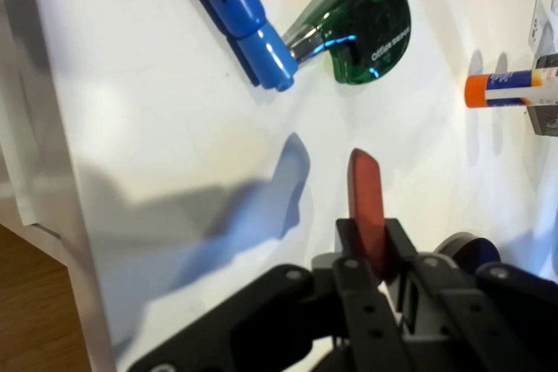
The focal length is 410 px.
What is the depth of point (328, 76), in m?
0.215
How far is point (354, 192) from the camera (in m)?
0.164
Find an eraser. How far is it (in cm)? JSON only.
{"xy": [365, 194], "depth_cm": 16.3}
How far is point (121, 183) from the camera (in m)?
0.143
